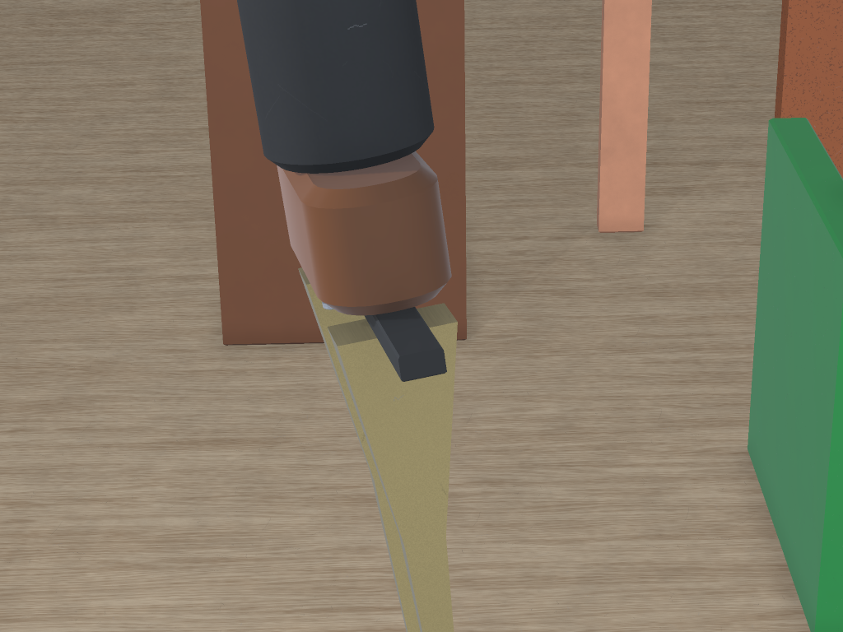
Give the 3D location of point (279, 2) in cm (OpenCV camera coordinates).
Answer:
(-3.2, -7.0, 43.1)

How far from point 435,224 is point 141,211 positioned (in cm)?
321.6

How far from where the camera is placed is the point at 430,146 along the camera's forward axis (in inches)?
115.68

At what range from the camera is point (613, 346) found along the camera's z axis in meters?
3.057

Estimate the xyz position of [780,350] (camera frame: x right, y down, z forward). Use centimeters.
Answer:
(46.4, 4.4, 248.6)

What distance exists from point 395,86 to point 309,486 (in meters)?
2.257

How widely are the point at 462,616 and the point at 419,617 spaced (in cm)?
192.6

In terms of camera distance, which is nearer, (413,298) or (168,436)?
(413,298)

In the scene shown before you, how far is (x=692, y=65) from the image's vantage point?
4343mm

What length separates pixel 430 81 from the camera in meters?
2.893

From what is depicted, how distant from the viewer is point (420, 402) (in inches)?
17.84

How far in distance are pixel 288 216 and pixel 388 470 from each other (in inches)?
2.74

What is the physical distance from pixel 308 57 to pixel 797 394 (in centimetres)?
201.5

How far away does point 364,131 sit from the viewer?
440mm

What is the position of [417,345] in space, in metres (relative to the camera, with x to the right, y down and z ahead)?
(-0.001, 0.006, 0.418)

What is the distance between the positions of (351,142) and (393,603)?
200.9 cm

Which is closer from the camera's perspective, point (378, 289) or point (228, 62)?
point (378, 289)

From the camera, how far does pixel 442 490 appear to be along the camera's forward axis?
46.5 cm

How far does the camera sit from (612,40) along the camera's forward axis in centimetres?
331.6

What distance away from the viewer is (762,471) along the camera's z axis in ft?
8.617
